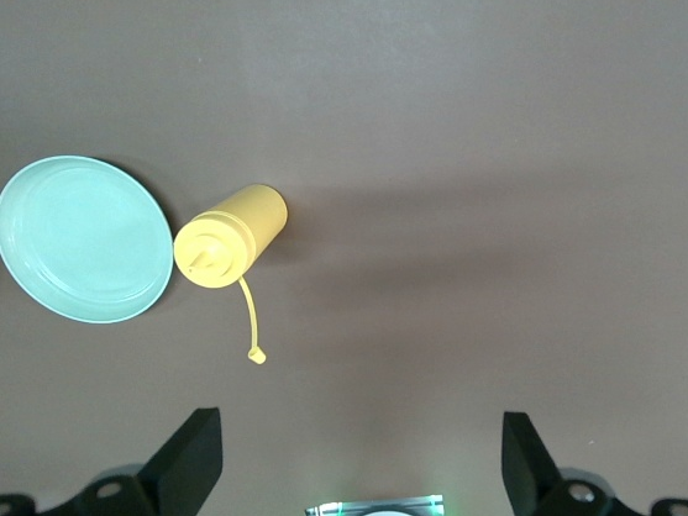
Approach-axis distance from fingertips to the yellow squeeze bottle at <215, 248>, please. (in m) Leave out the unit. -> 0.234
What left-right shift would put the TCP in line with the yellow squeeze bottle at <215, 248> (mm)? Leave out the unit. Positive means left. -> +137
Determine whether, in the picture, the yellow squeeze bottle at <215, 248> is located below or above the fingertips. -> above
